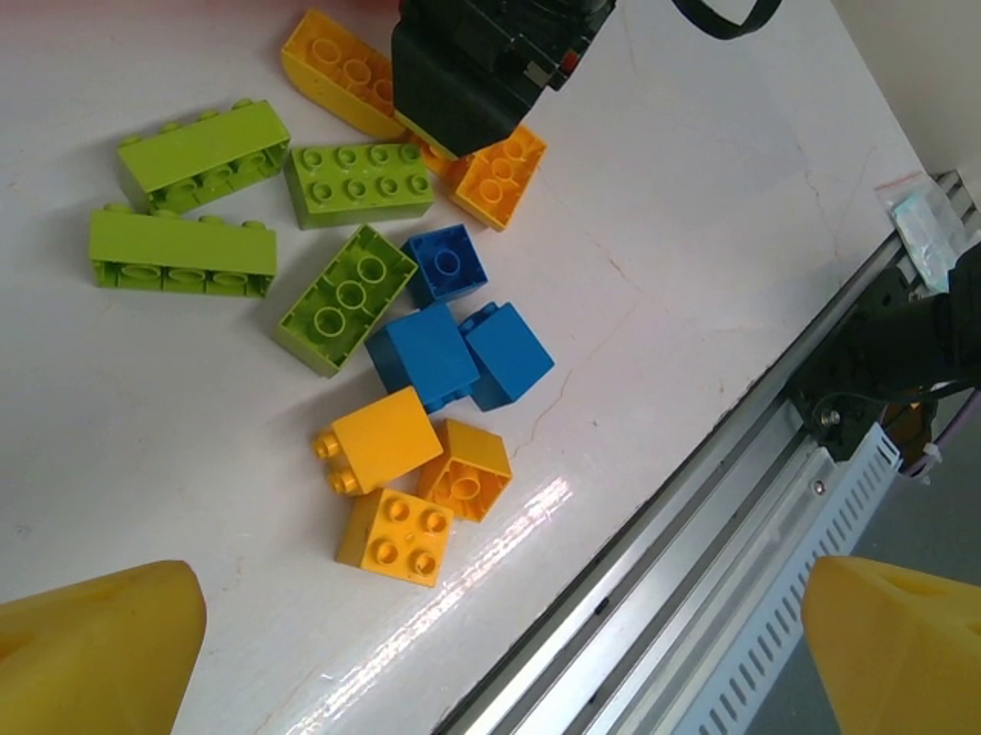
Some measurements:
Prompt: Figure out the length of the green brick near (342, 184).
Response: 6.4 cm

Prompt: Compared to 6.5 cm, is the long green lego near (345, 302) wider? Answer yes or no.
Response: No

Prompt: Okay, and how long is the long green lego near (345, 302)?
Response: 6.7 cm

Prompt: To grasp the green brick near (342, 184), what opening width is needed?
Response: 3.4 cm

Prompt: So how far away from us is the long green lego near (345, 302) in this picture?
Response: 26.8 cm

